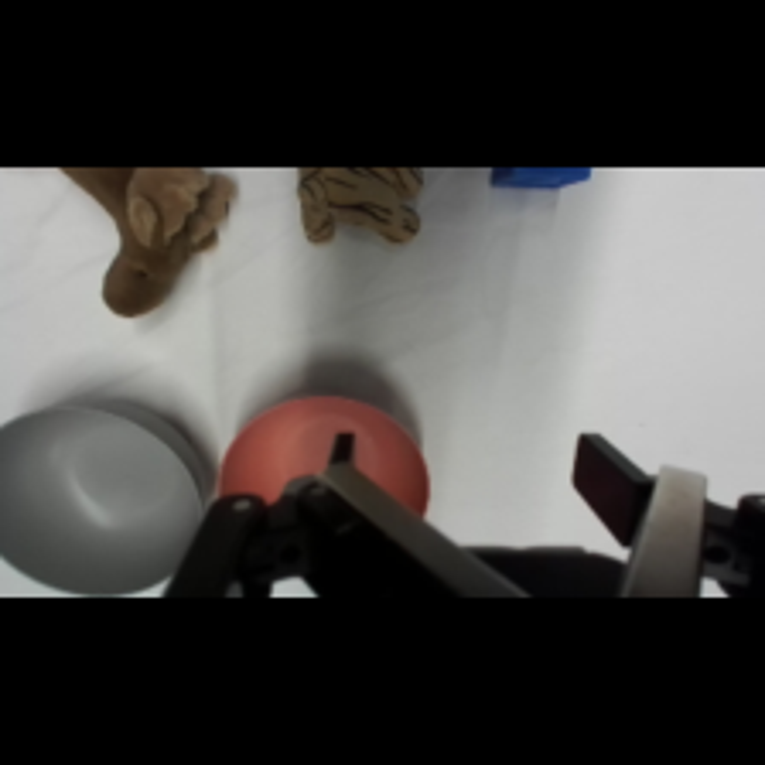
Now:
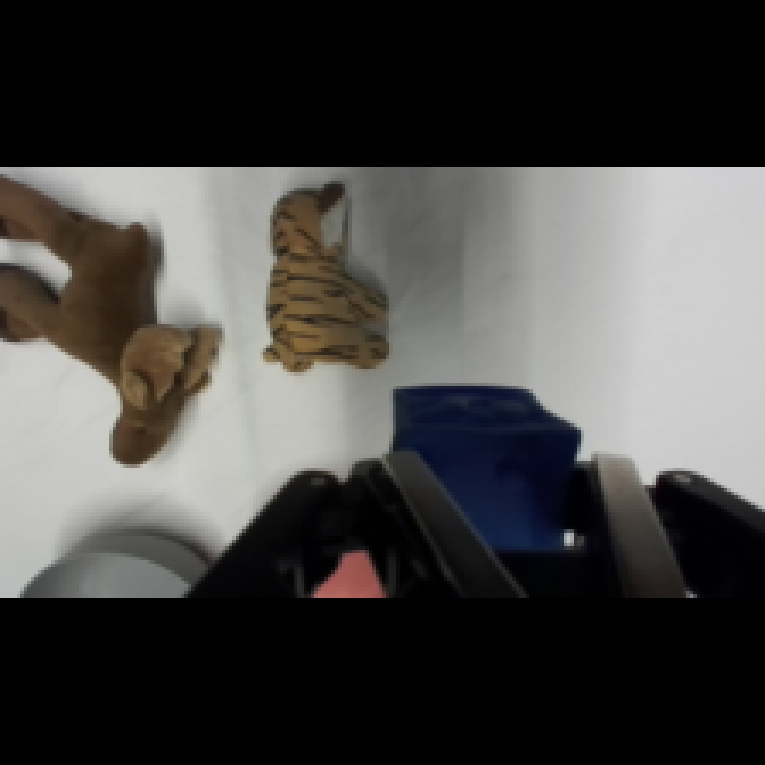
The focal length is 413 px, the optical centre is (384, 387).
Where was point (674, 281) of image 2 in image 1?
[702, 207]
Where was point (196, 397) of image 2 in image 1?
[200, 257]
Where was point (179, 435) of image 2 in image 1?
[176, 297]
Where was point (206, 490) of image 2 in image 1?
[198, 365]
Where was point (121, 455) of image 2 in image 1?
[114, 301]
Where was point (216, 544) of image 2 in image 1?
[203, 426]
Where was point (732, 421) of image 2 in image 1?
[724, 359]
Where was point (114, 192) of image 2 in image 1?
out of view
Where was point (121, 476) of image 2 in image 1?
[104, 338]
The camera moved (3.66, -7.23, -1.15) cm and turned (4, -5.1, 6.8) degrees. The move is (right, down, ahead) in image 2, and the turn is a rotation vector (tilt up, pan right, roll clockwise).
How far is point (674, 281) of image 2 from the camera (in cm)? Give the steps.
Match in image 1: (702, 207)
Lens distortion: small
Corrected for the turn = (702, 207) rotated by (-4, 5.1, -6.8) degrees = (730, 189)
Parallax in y = 189 - 281 = -92 px
Pixels from centre = 189 - 387 = -198 px
Depth = (focal length × move down - pixels from centre × move ahead) / parallax = (413 × (-7.23) - (-198) × (-1.15)) / (-92) = (-2985.99 - 227.7) / (-92) = -3213.69 / (-92) = 34.9 cm
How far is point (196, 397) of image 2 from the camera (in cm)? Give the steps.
Match in image 1: (200, 257)
Lens distortion: small
Corrected for the turn = (200, 257) rotated by (-4, 5.1, -6.8) degrees = (234, 311)
Parallax in y = 311 - 397 = -86 px
Pixels from centre = 311 - 387 = -76 px
Depth = (focal length × move down - pixels from centre × move ahead) / parallax = (413 × (-7.23) - (-76) × (-1.15)) / (-86) = (-2985.99 - 87.4) / (-86) = -3073.39 / (-86) = 35.7 cm
